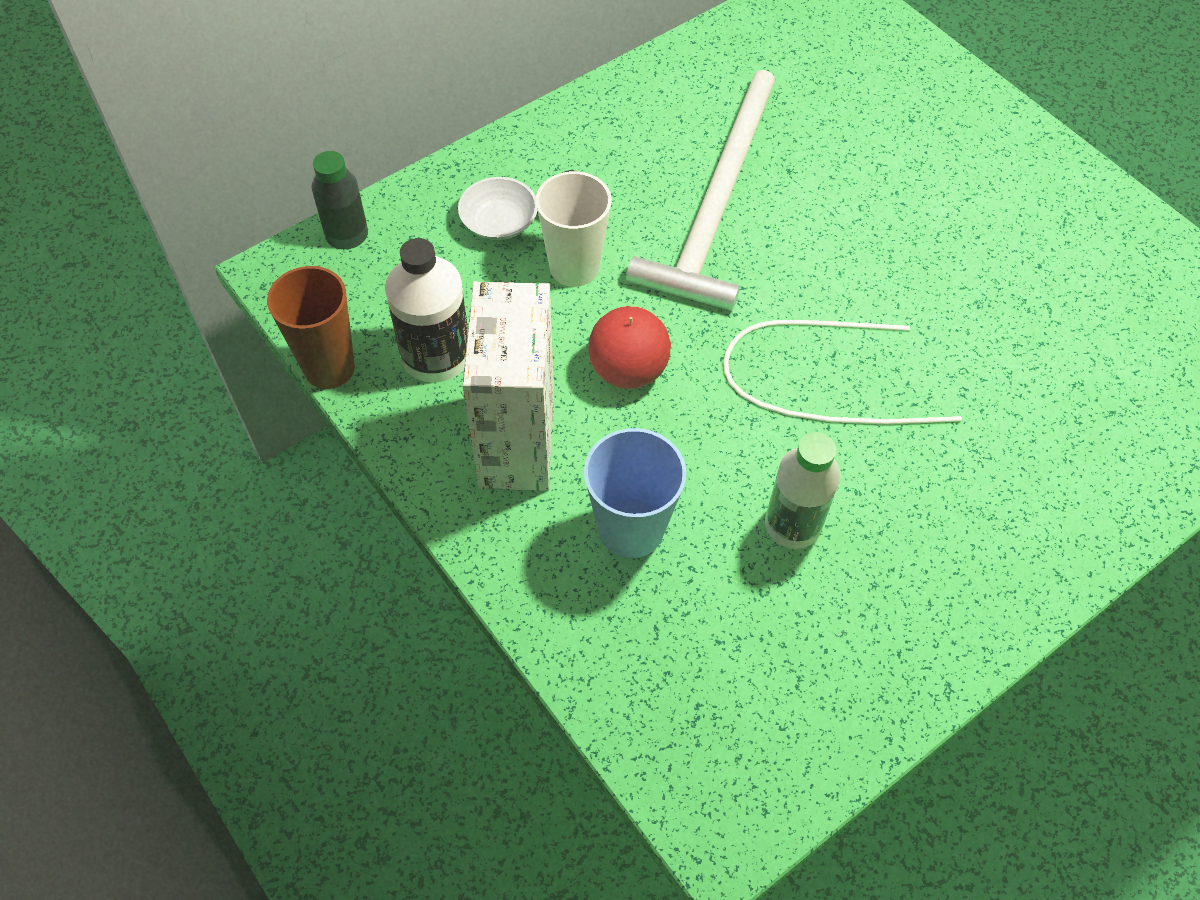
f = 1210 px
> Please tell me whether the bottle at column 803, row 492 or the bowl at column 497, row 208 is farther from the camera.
The bowl.
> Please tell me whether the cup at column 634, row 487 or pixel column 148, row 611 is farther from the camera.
Pixel column 148, row 611.
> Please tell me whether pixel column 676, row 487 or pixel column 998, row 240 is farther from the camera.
Pixel column 998, row 240.
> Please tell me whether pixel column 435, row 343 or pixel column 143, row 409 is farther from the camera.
Pixel column 143, row 409.
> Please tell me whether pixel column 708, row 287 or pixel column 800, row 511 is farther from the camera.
Pixel column 708, row 287.
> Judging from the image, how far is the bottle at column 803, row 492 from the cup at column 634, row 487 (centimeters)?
15.9 cm.
